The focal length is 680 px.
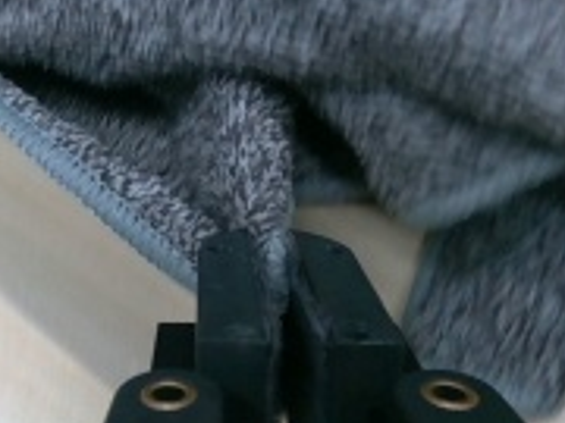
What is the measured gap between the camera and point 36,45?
0.157 m

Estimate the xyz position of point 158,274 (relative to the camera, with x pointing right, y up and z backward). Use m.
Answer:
(-0.028, -0.014, -0.149)

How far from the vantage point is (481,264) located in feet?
0.481

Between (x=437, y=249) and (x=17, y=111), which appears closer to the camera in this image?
(x=17, y=111)

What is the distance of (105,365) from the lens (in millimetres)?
139

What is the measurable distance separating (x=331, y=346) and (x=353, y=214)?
0.092m

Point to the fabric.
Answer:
[299, 7]

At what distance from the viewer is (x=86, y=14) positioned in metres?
0.158

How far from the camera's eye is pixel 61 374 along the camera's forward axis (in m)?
0.137

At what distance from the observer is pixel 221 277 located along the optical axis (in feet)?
0.297

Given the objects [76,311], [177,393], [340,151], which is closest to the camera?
[177,393]

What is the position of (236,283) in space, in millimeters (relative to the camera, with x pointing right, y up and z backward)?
(-6, -10, -89)

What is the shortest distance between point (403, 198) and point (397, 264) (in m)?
0.019

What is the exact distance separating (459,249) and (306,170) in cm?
3.9

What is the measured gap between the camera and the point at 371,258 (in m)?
0.159

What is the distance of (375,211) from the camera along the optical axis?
0.167m

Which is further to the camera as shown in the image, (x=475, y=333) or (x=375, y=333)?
(x=475, y=333)

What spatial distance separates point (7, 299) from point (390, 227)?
3.52 inches
